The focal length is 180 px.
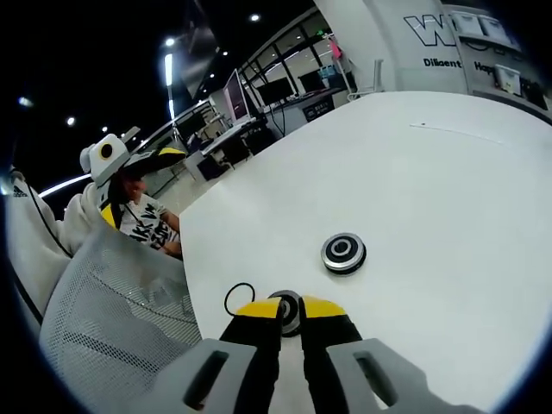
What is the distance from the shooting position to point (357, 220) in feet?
0.664

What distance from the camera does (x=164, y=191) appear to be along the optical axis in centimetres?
425.0

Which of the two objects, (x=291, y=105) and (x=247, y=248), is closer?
(x=247, y=248)

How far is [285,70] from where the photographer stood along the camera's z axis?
133.18 inches

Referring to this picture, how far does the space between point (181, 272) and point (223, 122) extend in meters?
4.823

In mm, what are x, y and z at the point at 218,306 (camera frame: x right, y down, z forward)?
(-78, 113, 189)

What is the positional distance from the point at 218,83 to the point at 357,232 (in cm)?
566.6

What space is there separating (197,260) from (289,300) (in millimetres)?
210

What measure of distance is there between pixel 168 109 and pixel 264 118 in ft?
16.799

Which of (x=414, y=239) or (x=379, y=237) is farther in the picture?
(x=379, y=237)

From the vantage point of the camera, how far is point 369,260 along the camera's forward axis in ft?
0.515

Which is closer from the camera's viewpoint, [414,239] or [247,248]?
[414,239]

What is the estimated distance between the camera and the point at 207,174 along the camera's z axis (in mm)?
3801

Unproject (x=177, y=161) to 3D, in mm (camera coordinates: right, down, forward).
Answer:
(-157, -75, 230)

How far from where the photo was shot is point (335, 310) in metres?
0.083

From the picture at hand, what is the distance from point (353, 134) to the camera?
41.3cm

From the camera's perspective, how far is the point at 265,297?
0.574 feet
